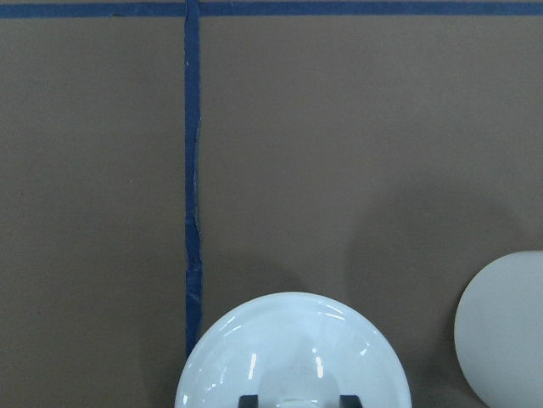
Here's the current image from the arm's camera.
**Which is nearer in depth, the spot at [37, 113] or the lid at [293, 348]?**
the lid at [293, 348]

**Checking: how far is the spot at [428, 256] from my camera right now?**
23.8 centimeters

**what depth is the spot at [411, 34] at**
25.4 centimeters

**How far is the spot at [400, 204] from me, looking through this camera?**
24.1 centimeters

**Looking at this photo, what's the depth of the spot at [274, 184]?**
23.9 centimeters

